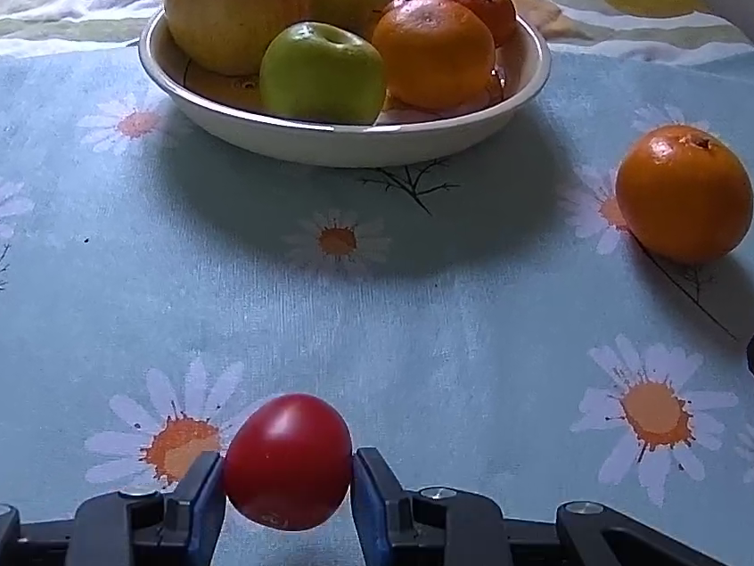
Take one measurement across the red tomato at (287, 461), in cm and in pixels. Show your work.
Actual size ≈ 3.1 cm
Endpoints: (287, 395), (287, 529)
Size in the image = 529 − 395 = 134 px
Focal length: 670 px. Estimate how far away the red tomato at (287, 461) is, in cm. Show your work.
Depth = focal length × actual size ÷ size in the image = 670 × 3.1 ÷ 134 = 15.5 cm
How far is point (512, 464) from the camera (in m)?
0.191
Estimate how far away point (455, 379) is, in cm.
21.3
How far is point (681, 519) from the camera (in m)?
0.174
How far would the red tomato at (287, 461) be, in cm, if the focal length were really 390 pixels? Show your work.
Depth = focal length × actual size ÷ size in the image = 390 × 3.1 ÷ 134 = 9.0 cm
